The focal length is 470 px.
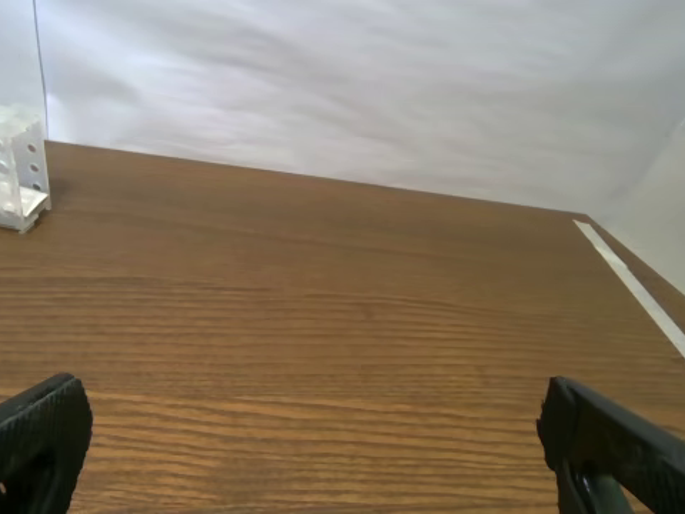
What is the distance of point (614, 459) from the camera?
0.08 meters

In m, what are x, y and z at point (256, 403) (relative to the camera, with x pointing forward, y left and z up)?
(0.302, 0.057, -0.096)

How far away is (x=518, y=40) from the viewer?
57.5cm

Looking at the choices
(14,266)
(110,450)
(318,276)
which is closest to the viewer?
(110,450)

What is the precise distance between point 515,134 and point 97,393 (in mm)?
589

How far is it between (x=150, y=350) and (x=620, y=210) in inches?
28.53

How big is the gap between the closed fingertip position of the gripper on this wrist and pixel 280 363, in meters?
0.25

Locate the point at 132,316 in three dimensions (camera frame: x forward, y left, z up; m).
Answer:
(0.339, 0.158, -0.044)

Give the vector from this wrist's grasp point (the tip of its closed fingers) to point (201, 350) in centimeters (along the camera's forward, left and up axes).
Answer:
(23.0, 9.5, -3.6)

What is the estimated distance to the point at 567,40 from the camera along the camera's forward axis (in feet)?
1.92

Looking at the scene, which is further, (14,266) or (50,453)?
(14,266)

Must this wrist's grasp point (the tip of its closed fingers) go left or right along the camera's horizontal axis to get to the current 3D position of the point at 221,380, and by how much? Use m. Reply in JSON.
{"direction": "left", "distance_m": 0.076}

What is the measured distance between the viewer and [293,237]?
0.49 metres

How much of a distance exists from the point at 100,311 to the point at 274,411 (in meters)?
0.15

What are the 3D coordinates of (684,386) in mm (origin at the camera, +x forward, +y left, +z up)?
(432, -303, -115)

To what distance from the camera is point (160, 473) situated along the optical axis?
9.73 inches

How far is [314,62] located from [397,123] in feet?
0.43

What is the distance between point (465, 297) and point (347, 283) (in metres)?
0.12

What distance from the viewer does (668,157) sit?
70.6 cm

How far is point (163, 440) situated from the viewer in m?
0.26

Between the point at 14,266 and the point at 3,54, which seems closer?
the point at 14,266

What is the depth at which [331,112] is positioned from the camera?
59.2 centimetres

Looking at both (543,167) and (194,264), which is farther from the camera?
(543,167)

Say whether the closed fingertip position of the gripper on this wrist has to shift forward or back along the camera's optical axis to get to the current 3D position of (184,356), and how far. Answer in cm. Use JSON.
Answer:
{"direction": "forward", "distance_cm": 22.2}

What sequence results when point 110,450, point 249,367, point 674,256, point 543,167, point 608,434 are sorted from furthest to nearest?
1. point 674,256
2. point 543,167
3. point 249,367
4. point 110,450
5. point 608,434

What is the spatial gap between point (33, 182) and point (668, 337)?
0.63m

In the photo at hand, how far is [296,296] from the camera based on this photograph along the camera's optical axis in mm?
408
